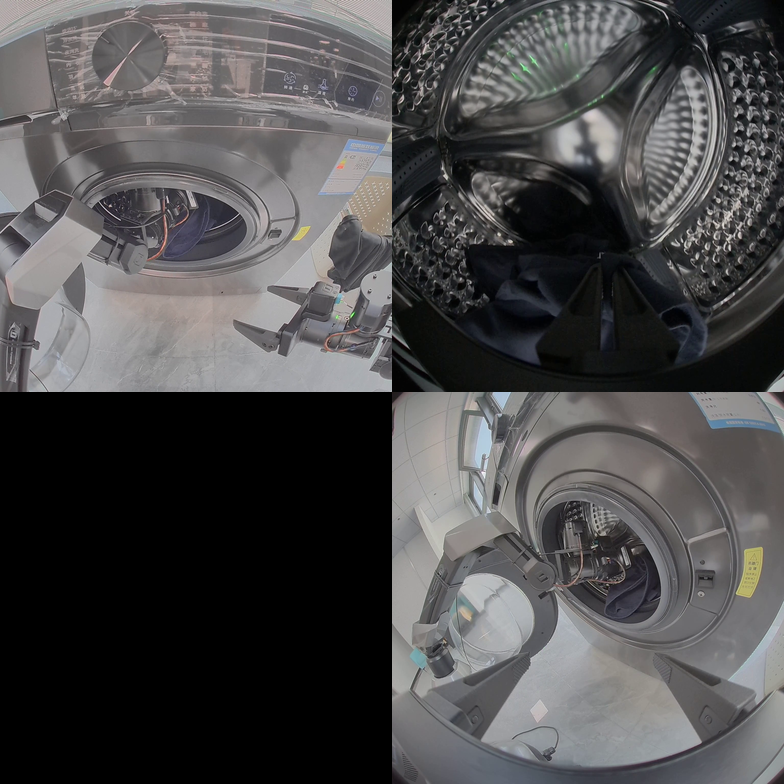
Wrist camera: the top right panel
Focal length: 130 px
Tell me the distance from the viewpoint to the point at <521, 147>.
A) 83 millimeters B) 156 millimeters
B
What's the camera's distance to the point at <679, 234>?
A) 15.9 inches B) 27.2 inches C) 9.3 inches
C
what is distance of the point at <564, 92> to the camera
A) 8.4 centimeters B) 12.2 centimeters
B
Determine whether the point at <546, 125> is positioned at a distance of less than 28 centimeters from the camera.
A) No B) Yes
B
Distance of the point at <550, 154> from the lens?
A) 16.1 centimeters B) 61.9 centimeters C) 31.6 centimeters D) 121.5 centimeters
A
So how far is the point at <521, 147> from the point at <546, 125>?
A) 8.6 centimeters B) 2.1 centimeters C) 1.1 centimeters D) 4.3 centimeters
D
